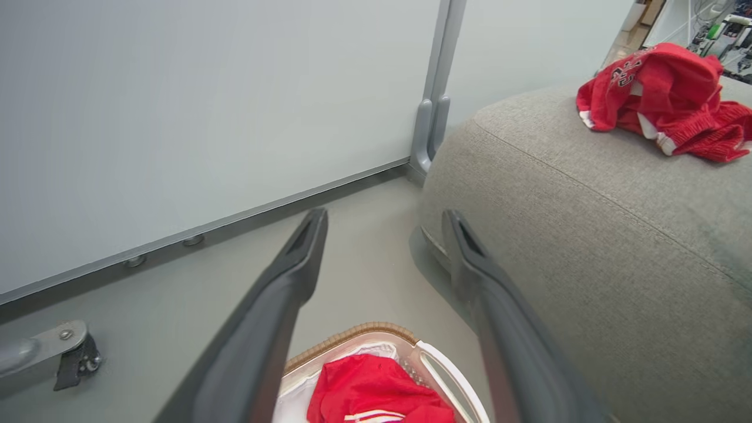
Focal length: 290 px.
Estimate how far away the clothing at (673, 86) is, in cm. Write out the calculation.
True size ≈ 9.8 cm
Edge pixels: (656, 143), (685, 49)
Size in pixels = sqrt((685 - 656)^2 + (143 - 49)^2) = 98 px
Depth = focal length * true size / size in pixels = 290 * 9.8 / 98 = 29.0 cm
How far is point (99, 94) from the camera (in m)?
0.34
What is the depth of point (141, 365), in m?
0.41
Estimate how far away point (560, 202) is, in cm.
32.4
